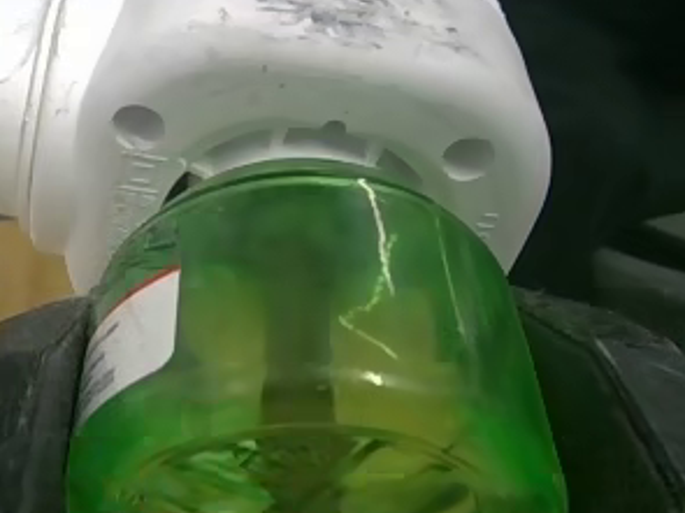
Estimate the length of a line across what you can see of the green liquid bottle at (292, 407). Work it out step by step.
Physical span ≈ 3.8 cm
Edges: (80, 407), (542, 407)
Span in pixels = 542 - 80 = 462 px
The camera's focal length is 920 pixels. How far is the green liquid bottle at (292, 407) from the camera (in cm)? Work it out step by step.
Distance = focal length × physical span / span in pixels = 920 × 3.8 / 462 = 7.6 cm
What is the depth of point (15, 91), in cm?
10.7
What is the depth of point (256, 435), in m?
0.07
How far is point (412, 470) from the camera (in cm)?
7.1
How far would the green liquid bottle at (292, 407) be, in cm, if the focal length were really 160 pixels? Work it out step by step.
Distance = focal length × physical span / span in pixels = 160 × 3.8 / 462 = 1.3 cm
